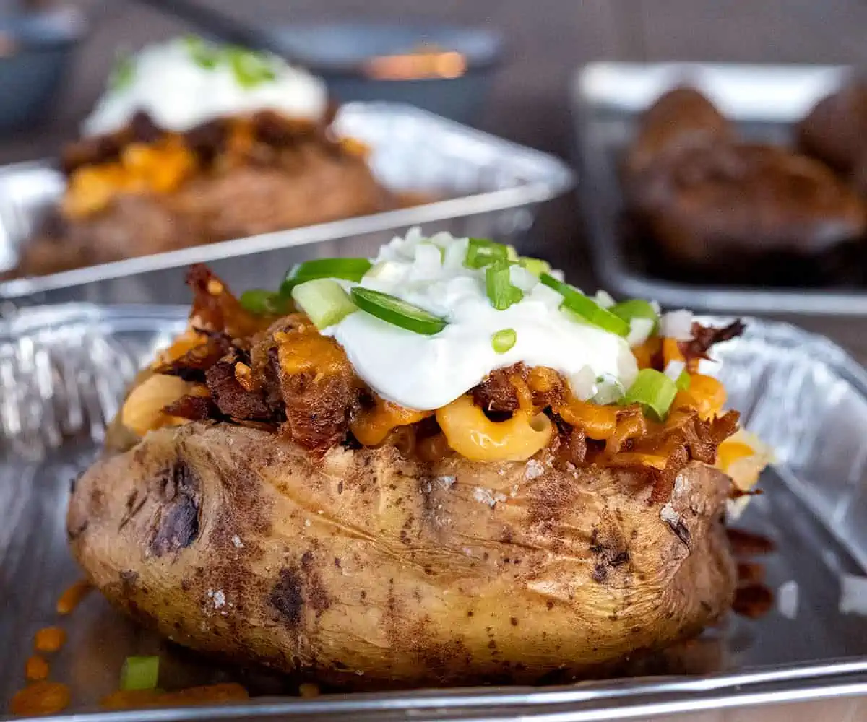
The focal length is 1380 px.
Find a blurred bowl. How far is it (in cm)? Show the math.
Pixel: (400, 63)
Opposite edges: (274, 40), (493, 76)
Span in pixels = sqrt((493 - 274)^2 + (76 - 40)^2) = 222 px
True span ≈ 10.0 cm
Distance = focal length * true span / span in pixels = 1380 * 10.0 / 222 = 62.2 cm
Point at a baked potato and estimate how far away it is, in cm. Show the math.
Pixel: (400, 508)
Opposite edges: (78, 487), (723, 523)
Span in pixels = sqrt((723 - 78)^2 + (523 - 487)^2) = 646 px
True span ≈ 13.3 cm
Distance = focal length * true span / span in pixels = 1380 * 13.3 / 646 = 28.4 cm
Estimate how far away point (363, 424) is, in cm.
28.3
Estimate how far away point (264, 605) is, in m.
0.286
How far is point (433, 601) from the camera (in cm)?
28.1
